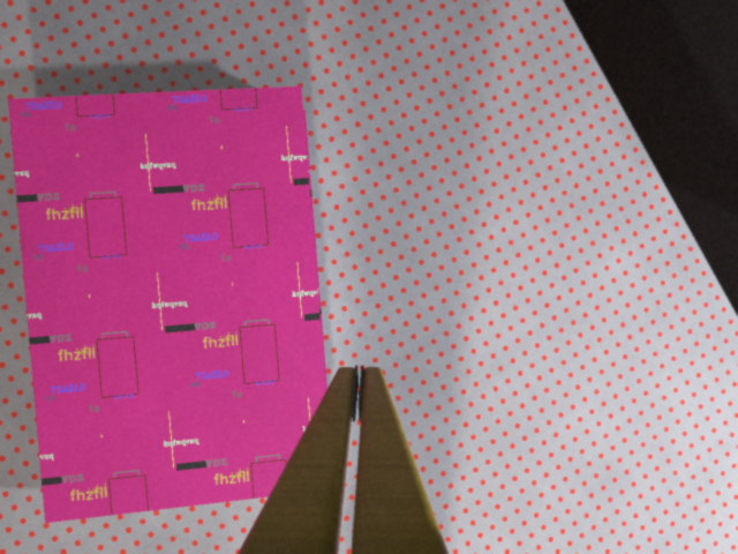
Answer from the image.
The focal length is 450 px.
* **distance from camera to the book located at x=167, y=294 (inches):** 9.3
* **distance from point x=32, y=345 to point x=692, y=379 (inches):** 15.7
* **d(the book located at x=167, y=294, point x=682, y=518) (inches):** 14.0
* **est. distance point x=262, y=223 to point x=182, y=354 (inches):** 3.2
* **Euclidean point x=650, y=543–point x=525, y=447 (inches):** 4.3
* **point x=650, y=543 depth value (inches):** 11.7
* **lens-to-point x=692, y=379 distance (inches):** 11.8
